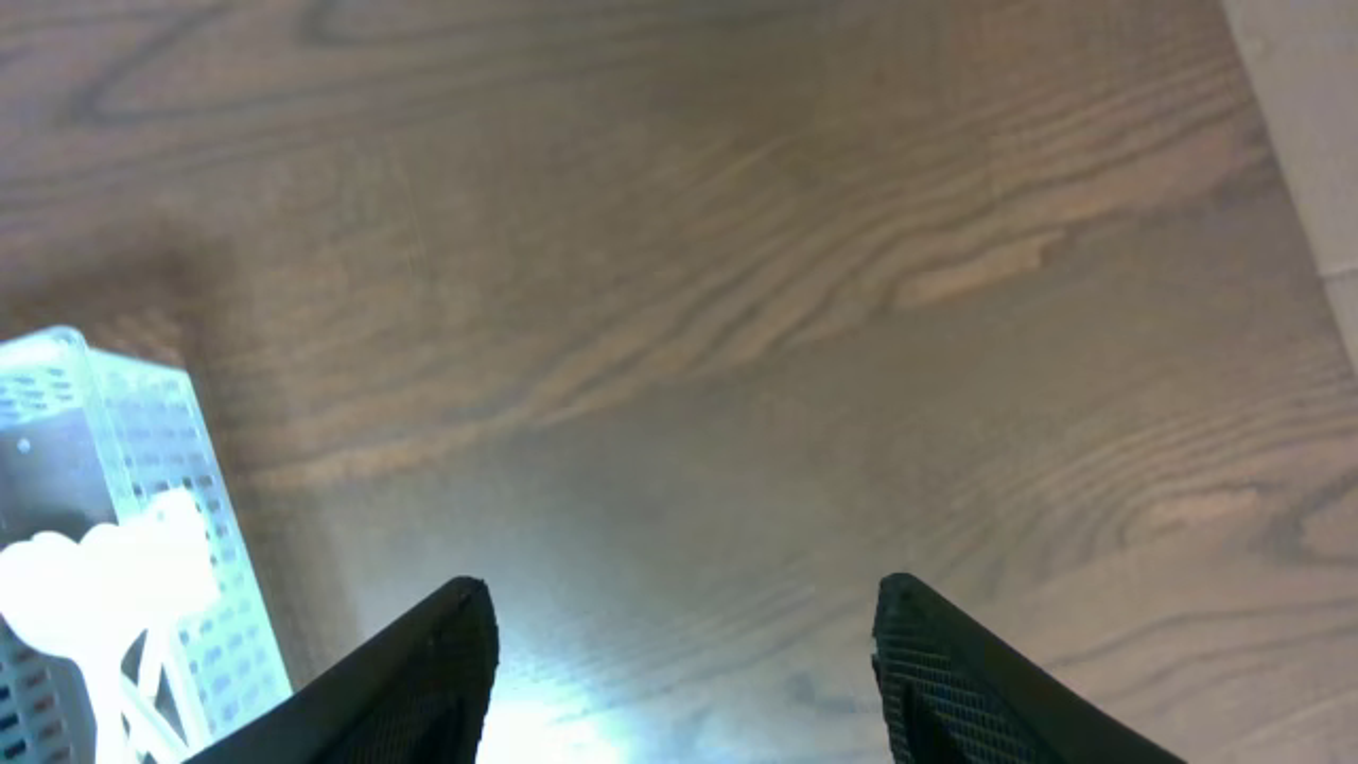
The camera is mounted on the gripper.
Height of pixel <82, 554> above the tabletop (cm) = 2
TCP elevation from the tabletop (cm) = 30
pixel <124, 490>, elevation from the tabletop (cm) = 9
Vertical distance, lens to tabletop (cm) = 40
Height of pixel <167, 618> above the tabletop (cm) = 9
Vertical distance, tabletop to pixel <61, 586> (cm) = 2
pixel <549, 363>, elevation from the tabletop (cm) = 0
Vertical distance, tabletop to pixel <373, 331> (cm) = 0
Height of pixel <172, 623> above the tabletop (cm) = 8
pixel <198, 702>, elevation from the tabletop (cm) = 8
